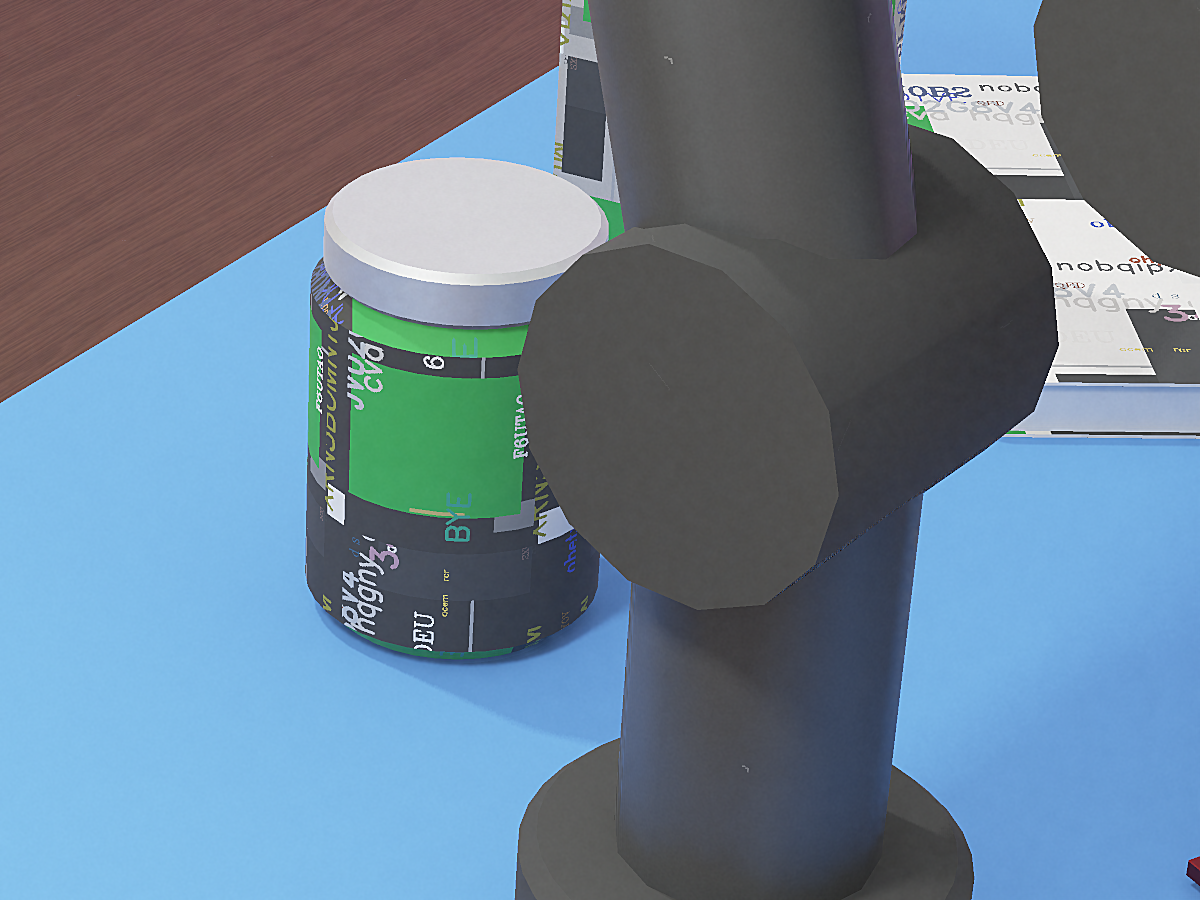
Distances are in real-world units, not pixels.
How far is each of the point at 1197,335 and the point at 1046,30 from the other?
1.366ft

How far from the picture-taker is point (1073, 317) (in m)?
1.055

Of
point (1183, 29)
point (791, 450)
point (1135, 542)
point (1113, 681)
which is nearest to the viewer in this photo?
point (1183, 29)

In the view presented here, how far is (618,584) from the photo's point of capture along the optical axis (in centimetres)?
94.3

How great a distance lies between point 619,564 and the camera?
2.359ft

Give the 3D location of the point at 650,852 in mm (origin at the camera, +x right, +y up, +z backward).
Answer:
(11, -86, -763)

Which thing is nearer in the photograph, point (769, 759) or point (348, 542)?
point (769, 759)

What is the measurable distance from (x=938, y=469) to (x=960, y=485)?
285 mm

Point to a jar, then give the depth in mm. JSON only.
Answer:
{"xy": [439, 409], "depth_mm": 864}

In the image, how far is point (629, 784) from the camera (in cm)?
76.5

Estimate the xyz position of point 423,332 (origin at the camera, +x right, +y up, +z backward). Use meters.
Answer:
(-0.043, 0.028, -0.859)

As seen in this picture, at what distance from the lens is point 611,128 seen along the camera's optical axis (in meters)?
0.704

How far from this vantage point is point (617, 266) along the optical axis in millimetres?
690

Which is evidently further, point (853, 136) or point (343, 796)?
point (343, 796)

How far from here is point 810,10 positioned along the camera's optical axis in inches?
26.56

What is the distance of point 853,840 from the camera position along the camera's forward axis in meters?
0.761

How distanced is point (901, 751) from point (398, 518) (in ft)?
0.451

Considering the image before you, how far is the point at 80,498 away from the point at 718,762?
11.18 inches
